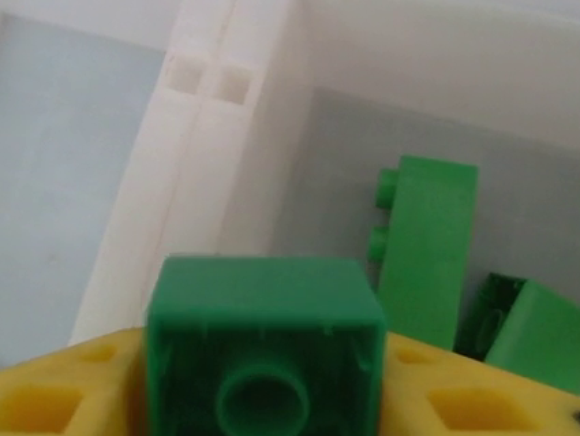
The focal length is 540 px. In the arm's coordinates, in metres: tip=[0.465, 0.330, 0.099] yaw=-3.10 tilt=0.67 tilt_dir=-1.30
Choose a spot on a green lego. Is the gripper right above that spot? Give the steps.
Green lego: at (265, 350)
Going straight down, the gripper lands at: (258, 355)
Offset right in the image ≈ 0.005 m
Offset up in the image ≈ 0.004 m
Image right, in the arm's axes = (cos(yaw), sin(yaw)) = (cos(-3.10), sin(-3.10)) = (-0.999, -0.042)
Image up, in the arm's axes = (-sin(yaw), cos(yaw)) = (0.042, -0.999)
Move = offset right × image right + offset up × image up = 0.005 × (-0.999, -0.042) + 0.004 × (0.042, -0.999) = (-0.005, -0.004) m
Goal = tip + move = (0.465, 0.330) + (-0.005, -0.004) = (0.460, 0.326) m
Length of the move = √((-0.005)² + (-0.004)²) = 0.006 m
Lined up (within 0.02 m)? 0.006 < 0.02, so yes
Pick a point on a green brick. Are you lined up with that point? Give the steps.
Green brick: at (526, 330)
Going straight down, the gripper lands at: (258, 355)
Offset right in the image ≈ 0.057 m
Offset up in the image ≈ 0.000 m
Image right, in the arm's axes = (cos(yaw), sin(yaw)) = (cos(-3.10), sin(-3.10)) = (-0.999, -0.042)
Image up, in the arm's axes = (-sin(yaw), cos(yaw)) = (0.042, -0.999)
Move = offset right × image right + offset up × image up = 0.057 × (-0.999, -0.042) + 0.000 × (0.042, -0.999) = (-0.057, -0.002) m
Goal = tip + move = (0.465, 0.330) + (-0.057, -0.002) = (0.408, 0.328) m
Length of the move = √((-0.057)² + (-0.002)²) = 0.057 m
Lined up (within 0.02 m)? 0.057 ≥ 0.02, so no
